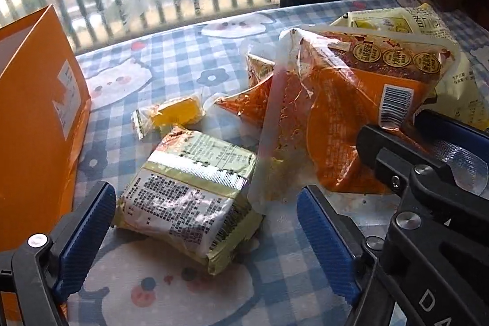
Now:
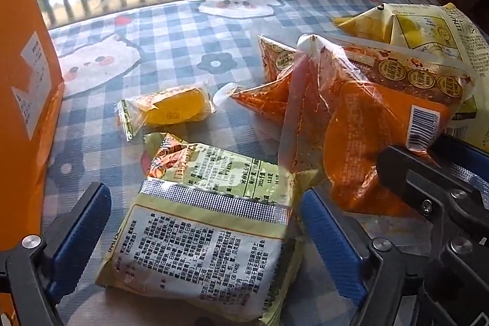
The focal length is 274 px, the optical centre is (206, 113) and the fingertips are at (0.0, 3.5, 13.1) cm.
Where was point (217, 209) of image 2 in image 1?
[195, 174]
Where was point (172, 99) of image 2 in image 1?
[173, 107]
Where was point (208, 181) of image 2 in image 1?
[194, 156]
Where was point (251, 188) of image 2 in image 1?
[223, 163]
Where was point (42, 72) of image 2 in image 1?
[74, 90]
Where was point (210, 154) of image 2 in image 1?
[201, 139]
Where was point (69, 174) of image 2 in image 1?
[95, 166]
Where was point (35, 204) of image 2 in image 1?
[68, 191]
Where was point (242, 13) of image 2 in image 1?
[237, 32]
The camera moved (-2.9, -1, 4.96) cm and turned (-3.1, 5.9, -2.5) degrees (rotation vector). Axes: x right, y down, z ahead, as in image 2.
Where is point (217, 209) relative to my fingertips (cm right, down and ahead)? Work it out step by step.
Same point in image 1: (195, 174)
Lens distortion: small
With the camera's turn undone = (195, 174) rotated by (3.1, -5.9, 2.5) degrees = (164, 158)
Disparity in x = 164 - 217 = -53 px
Pixels from centre = 164 - 206 = -42 px
Depth = (focal length * move right - pixels from centre * move ahead) / disparity = (274 * (-2.9) - (-42) * 4.96) / (-53) = (-794.6 - (-208.32)) / (-53) = -586.28 / (-53) = 11.1 cm
Right of the camera ≈ 0.5 cm
Down from the camera ≈ 4.1 cm
Offset = (right, down, depth) - fingertips = (0.5, 4.1, 11.1) - (0.0, 3.5, 13.1) = (0.5, 0.6, -2.0) cm
Between the fingers? yes
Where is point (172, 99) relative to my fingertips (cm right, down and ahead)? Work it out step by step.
Same point in image 1: (173, 107)
Lens distortion: small
With the camera's turn undone = (173, 107) rotated by (3.1, -5.9, 2.5) degrees = (144, 90)
Disparity in x = 144 - 172 = -28 px
Pixels from centre = 144 - 206 = -62 px
Depth = (focal length * move right - pixels from centre * move ahead) / disparity = (274 * (-2.9) - (-62) * 4.96) / (-28) = (-794.6 - (-307.52)) / (-28) = -487.08 / (-28) = 17.4 cm
Right of the camera = (x - centre x) * depth / focal length = (172 - 206) * 17.4 / 274 = -2.2 cm
Down from the camera = (y - centre y) * depth / focal length = (99 - 113) * 17.4 / 274 = -0.9 cm
Offset = (right, down, depth) - fingertips = (-2.2, -0.9, 17.4) - (0.0, 3.5, 13.1) = (-2.2, -4.4, 4.3) cm
Between the fingers? no
